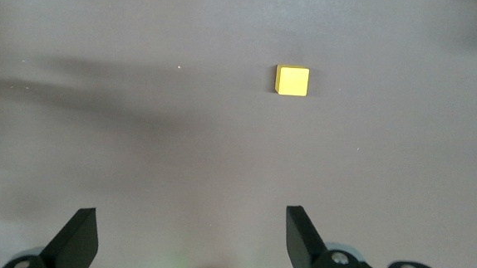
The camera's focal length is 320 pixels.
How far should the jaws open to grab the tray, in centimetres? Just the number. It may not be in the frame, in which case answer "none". none
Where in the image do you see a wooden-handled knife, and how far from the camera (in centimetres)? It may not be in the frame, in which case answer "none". none
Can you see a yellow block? yes
